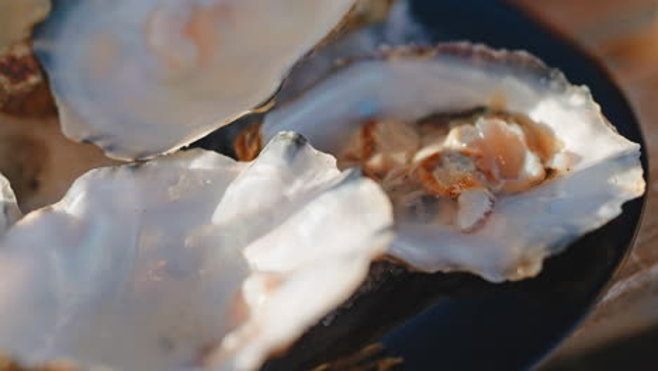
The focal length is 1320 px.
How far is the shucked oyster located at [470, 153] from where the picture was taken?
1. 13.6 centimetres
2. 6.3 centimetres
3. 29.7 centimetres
3
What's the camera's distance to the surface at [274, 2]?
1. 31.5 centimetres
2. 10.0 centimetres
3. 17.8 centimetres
1
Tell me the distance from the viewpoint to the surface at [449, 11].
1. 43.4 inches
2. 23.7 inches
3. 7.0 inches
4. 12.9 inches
4
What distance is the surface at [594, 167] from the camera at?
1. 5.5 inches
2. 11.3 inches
2
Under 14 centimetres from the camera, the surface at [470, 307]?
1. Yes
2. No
2
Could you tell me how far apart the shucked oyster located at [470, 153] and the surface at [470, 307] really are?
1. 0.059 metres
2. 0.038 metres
2
